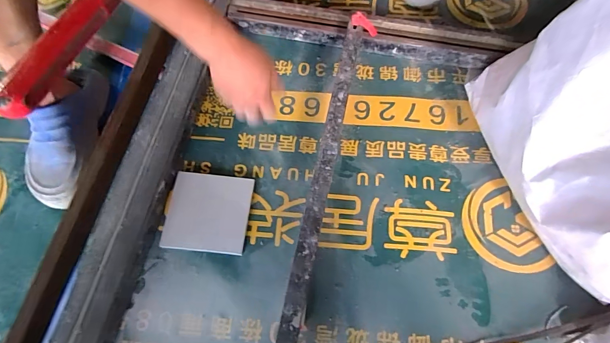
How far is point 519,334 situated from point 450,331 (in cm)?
10.4

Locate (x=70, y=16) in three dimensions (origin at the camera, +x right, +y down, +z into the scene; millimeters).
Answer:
(-259, -172, 382)

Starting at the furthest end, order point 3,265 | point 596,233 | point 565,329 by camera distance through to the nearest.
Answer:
point 3,265, point 565,329, point 596,233

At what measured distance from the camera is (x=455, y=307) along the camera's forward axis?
543 mm

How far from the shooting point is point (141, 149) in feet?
1.974

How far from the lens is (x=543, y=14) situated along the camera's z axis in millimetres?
703

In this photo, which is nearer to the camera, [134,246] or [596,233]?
[596,233]

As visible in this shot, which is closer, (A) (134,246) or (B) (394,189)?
(A) (134,246)

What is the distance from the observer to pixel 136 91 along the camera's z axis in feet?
1.704

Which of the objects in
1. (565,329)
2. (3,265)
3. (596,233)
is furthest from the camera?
(3,265)

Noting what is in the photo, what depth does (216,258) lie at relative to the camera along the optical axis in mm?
577

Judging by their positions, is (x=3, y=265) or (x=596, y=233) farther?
(x=3, y=265)

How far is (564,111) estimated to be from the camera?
0.445 meters

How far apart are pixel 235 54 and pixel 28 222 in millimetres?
492

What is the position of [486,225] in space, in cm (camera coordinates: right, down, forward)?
(30.9, 9.2, 58.8)

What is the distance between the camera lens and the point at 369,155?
2.084ft

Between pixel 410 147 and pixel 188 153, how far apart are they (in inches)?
16.14

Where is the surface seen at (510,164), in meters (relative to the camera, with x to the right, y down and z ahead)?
(0.316, -0.010, 0.532)

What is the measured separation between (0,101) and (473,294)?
651mm

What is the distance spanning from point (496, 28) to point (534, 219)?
436 mm

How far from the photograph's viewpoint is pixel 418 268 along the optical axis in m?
0.560

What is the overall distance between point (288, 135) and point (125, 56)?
0.364 meters

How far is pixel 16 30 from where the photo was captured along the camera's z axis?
0.472 m
